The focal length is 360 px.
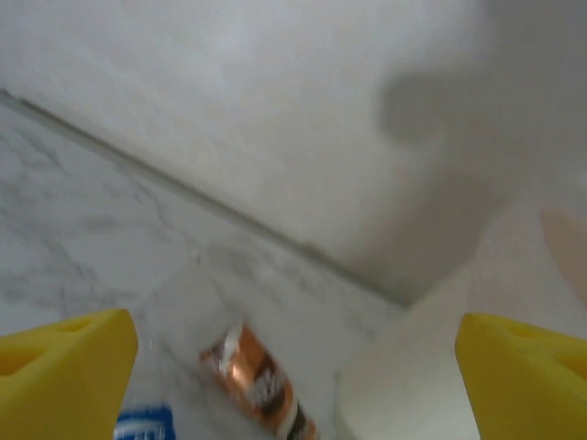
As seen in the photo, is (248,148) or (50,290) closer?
(50,290)

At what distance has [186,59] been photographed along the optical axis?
436 mm

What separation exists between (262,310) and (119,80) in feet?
1.169

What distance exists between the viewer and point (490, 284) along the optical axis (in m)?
0.274

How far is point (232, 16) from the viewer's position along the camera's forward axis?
39.5 centimetres

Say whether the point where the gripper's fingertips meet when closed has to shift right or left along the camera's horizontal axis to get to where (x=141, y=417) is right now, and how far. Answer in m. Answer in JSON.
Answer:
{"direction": "left", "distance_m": 0.116}

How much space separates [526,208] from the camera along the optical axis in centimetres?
30.1

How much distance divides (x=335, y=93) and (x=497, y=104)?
0.611ft

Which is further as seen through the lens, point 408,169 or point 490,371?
point 408,169

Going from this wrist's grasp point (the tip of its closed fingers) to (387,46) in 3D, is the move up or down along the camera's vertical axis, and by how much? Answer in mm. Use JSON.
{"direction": "up", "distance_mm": 217}

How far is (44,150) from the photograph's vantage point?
1.512ft

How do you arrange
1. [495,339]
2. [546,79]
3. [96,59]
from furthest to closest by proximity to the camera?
1. [96,59]
2. [546,79]
3. [495,339]

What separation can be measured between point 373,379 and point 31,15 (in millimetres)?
585

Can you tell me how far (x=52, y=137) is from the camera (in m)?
0.480

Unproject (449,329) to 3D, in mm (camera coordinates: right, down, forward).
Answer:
(134, 94, 303)

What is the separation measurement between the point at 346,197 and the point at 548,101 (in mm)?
264

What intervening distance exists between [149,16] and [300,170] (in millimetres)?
262

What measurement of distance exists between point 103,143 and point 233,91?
0.221 meters

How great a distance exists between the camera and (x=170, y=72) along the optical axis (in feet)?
1.479

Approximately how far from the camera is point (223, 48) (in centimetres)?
41.9

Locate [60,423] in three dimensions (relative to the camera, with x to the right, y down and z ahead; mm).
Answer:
(-45, 40, 68)

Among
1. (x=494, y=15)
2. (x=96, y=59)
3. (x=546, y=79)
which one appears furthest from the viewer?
(x=96, y=59)

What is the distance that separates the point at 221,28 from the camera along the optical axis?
406mm

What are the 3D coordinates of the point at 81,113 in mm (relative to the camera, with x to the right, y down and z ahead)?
(-304, -152, 512)

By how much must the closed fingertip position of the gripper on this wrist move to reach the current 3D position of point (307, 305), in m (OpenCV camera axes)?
(0.021, 0.095, 0.416)

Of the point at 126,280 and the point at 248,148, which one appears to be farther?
the point at 248,148

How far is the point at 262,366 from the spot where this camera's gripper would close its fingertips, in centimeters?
28.3
